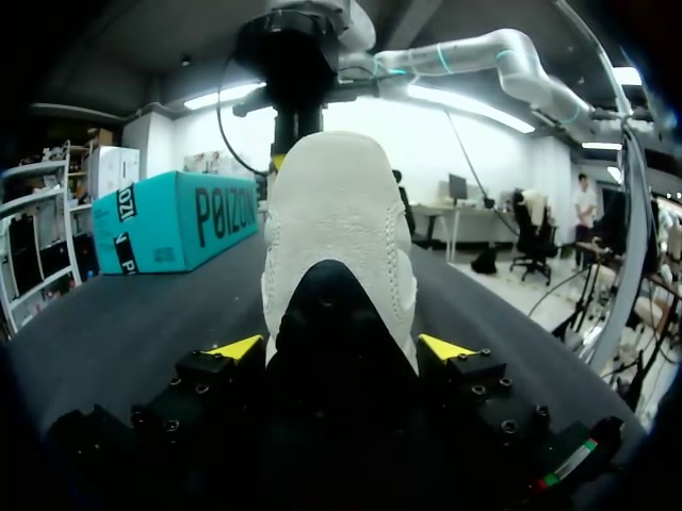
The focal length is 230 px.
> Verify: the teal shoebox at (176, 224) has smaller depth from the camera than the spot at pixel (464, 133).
yes
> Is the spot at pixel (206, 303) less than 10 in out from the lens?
yes
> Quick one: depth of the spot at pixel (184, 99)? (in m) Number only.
2.026
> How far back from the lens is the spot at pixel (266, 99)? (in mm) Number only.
163
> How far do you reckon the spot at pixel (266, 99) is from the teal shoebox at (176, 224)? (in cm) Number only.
22.3
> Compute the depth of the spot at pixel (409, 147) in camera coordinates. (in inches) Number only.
117.2
